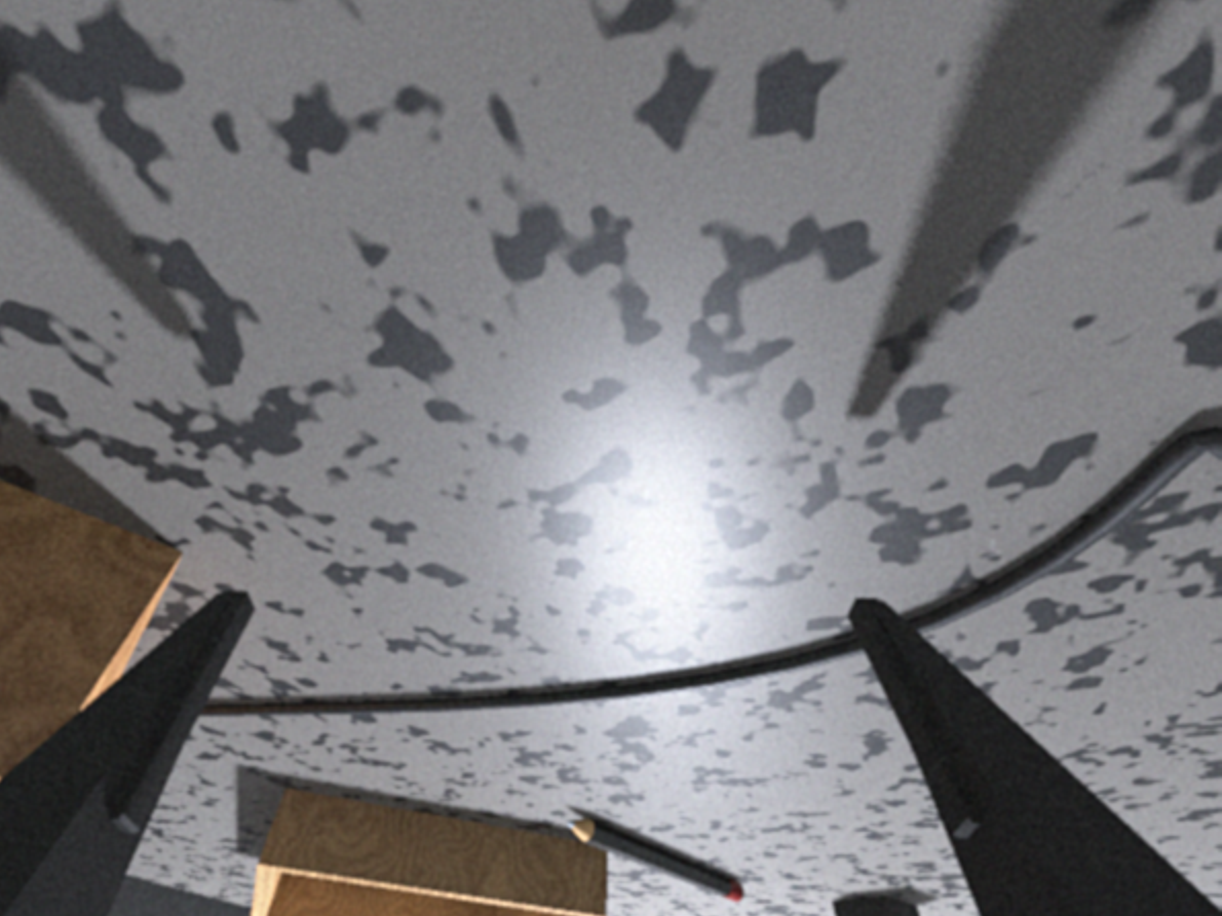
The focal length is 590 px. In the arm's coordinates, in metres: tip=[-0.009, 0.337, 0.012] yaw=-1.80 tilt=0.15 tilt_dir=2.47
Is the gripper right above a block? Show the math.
Block: pixel (7, 627)
Going straight down, the gripper lands at: (562, 497)
Error right in the picture ≈ -0.099 m
Error up in the picture ≈ -0.016 m
Picture right, in the arm's axes = (cos(yaw), sin(yaw)) = (cos(-1.80), sin(-1.80)) = (-0.227, -0.974)
Picture up, in the arm's axes = (-sin(yaw), cos(yaw)) = (0.974, -0.227)
Move = error right · picture right + error up · picture up = -0.099 · (-0.227, -0.974) + (-0.016) · (0.974, -0.227) = (0.007, 0.100) m
Goal = tip + move = (-0.009, 0.337) + (0.007, 0.100) = (-0.002, 0.437) m
Length of the move = √(0.007² + 0.100²) = 0.100 m
Lined up (within 0.02 m)? 0.100 ≥ 0.02, so no
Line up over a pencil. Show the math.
Pencil: pixel (656, 857)
Going straight down, the gripper lands at: (562, 497)
Error right in the picture ≈ 0.047 m
Error up in the picture ≈ -0.232 m
Picture right, in the arm's axes = (cos(yaw), sin(yaw)) = (cos(-1.80), sin(-1.80)) = (-0.227, -0.974)
Picture up, in the arm's axes = (-sin(yaw), cos(yaw)) = (0.974, -0.227)
Move = error right · picture right + error up · picture up = 0.047 · (-0.227, -0.974) + (-0.232) · (0.974, -0.227) = (-0.237, 0.007) m
Goal = tip + move = (-0.009, 0.337) + (-0.237, 0.007) = (-0.246, 0.344) m
Length of the move = √((-0.237)² + 0.007²) = 0.237 m
Lined up before moving (within 0.02 m)? 0.237 ≥ 0.02, so no
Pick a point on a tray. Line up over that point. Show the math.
Tray: pixel (424, 865)
Going straight down, the gripper lands at: (562, 497)
Error right in the picture ≈ -0.054 m
Error up in the picture ≈ -0.216 m
Picture right, in the arm's axes = (cos(yaw), sin(yaw)) = (cos(-1.80), sin(-1.80)) = (-0.227, -0.974)
Picture up, in the arm's axes = (-sin(yaw), cos(yaw)) = (0.974, -0.227)
Move = error right · picture right + error up · picture up = -0.054 · (-0.227, -0.974) + (-0.216) · (0.974, -0.227) = (-0.198, 0.102) m
Goal = tip + move = (-0.009, 0.337) + (-0.198, 0.102) = (-0.207, 0.439) m
Length of the move = √((-0.198)² + 0.102²) = 0.223 m
Lined up before moving (within 0.02 m)? 0.223 ≥ 0.02, so no
